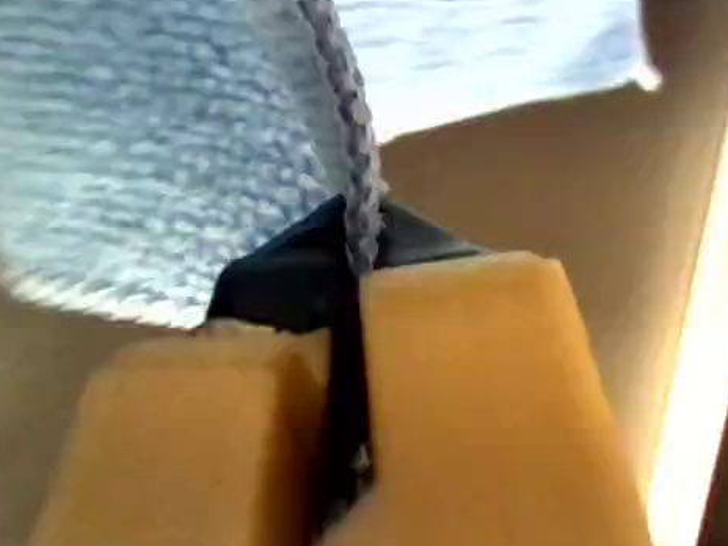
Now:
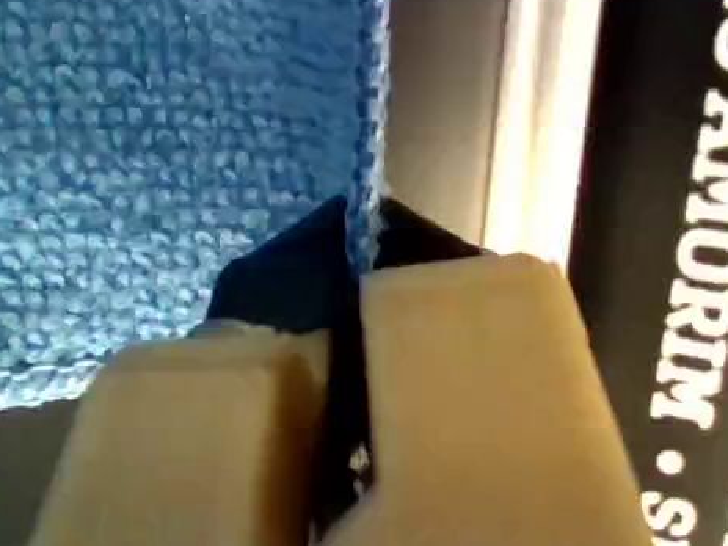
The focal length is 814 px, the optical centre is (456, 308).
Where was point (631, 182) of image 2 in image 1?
out of view
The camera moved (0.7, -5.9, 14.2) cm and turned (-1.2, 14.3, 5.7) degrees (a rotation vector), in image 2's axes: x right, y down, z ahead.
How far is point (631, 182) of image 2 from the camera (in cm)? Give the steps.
Match in image 1: out of view, so can't triangulate
Depth by eye ≈ 36.8 cm
